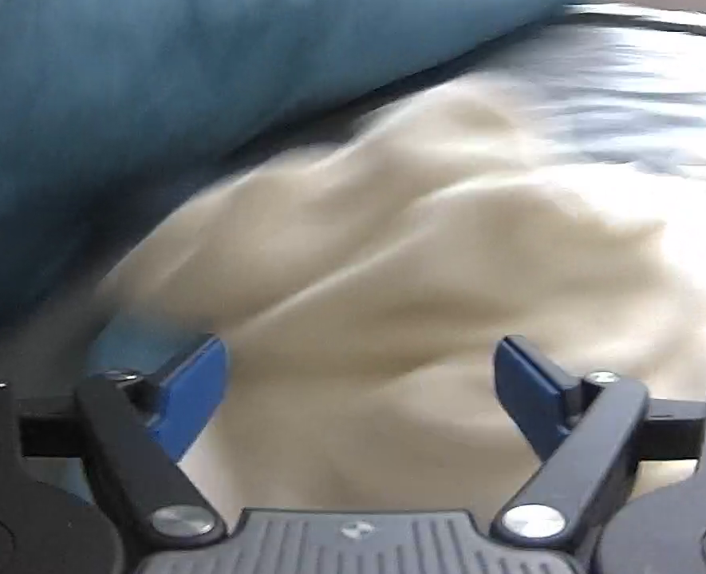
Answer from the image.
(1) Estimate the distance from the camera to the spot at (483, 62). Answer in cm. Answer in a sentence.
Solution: In this image, the depth of the spot at (483, 62) is roughly 71.0 centimeters.
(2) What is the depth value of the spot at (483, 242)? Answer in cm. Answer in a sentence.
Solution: Seen from the camera, the spot at (483, 242) lies at a depth of 22.8 centimeters.
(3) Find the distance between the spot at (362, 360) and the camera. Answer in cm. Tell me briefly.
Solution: The depth of the spot at (362, 360) is 22.8 centimeters.
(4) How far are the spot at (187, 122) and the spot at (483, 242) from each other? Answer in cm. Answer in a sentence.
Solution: Taking depth into account, the spot at (187, 122) and the spot at (483, 242) are 32.6 centimeters apart.
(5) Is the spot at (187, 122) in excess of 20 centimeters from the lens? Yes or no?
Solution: Yes.
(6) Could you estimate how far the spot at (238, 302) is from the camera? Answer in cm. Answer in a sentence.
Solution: The spot at (238, 302) appears at a camera distance of 28.0 centimeters.
